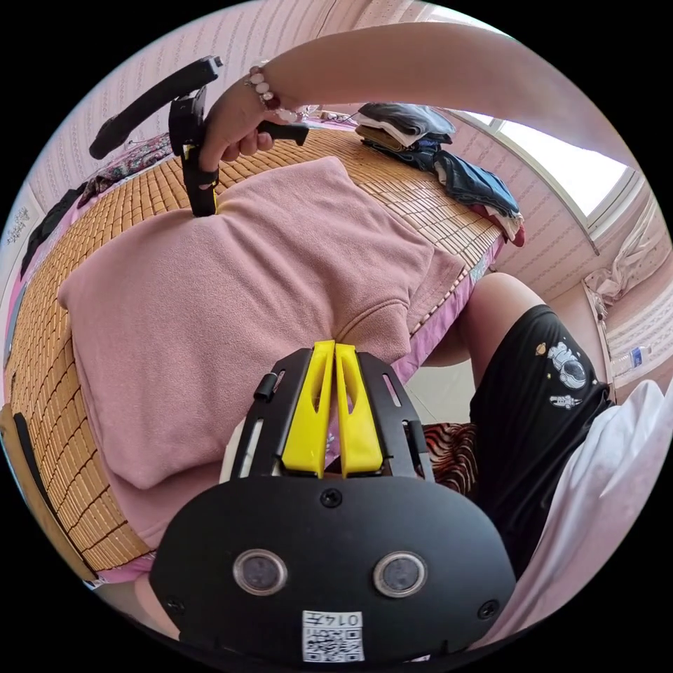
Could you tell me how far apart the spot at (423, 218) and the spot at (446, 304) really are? 196 mm
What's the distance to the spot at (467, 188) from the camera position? 354 mm
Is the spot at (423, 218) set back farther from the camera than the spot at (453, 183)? no
